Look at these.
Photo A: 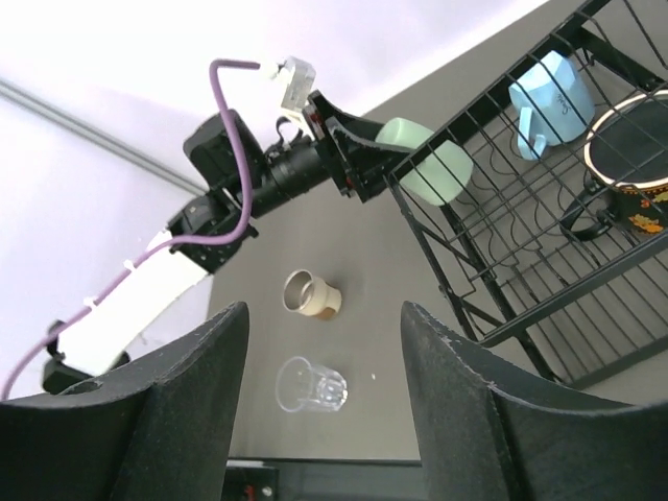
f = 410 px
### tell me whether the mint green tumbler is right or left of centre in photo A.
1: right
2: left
1

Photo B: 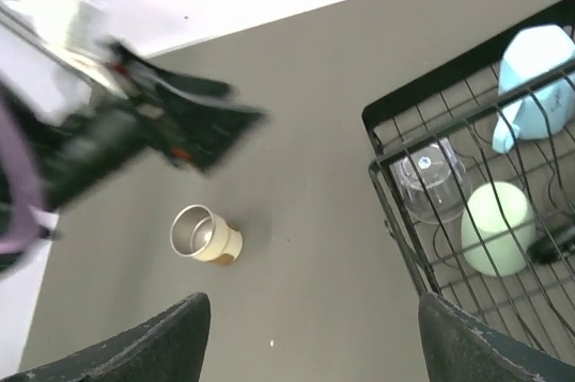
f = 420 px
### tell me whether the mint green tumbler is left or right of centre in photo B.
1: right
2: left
1

